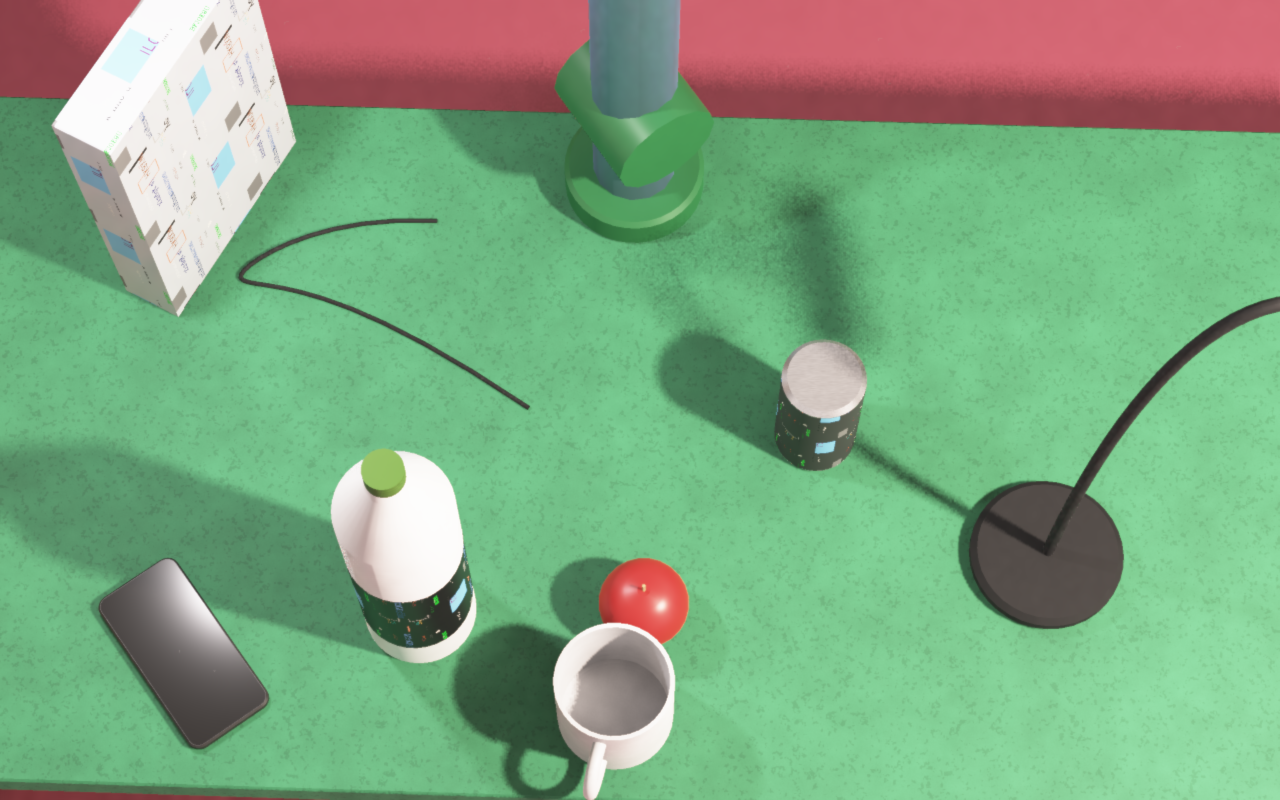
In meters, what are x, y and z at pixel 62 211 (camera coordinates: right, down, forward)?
(-0.490, -0.160, 2.088)

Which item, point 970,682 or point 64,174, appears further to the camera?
point 64,174

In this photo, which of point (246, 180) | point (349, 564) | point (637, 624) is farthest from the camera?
point (246, 180)

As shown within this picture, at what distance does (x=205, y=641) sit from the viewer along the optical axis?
1.933 metres

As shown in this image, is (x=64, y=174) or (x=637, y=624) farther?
(x=64, y=174)

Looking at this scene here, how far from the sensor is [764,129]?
211.8cm

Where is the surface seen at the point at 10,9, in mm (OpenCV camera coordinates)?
(-759, -471, 2967)

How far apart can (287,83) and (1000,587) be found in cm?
132.1

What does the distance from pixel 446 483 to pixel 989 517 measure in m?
0.473

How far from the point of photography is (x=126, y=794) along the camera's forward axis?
2597mm

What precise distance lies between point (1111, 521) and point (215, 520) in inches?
28.28

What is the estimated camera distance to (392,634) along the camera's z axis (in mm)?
1873

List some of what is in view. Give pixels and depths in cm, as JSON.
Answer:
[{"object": "bottle", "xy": [405, 554], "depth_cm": 171.4}, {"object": "phone", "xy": [183, 653], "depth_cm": 193.0}]

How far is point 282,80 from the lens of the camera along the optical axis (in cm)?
292.9

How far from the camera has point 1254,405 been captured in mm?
2019

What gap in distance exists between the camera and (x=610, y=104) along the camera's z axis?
1.916m

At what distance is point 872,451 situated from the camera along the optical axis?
2003 millimetres

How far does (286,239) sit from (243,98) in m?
0.155
